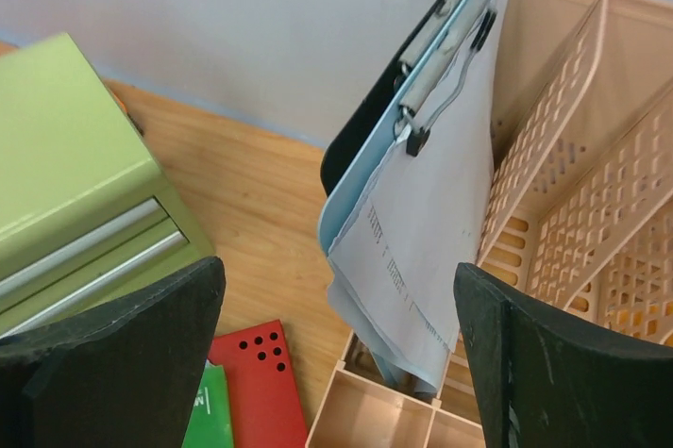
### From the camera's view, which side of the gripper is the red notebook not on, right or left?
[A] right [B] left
A

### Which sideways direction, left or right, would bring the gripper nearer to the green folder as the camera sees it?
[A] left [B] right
A

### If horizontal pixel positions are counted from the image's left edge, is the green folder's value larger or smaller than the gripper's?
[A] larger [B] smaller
B

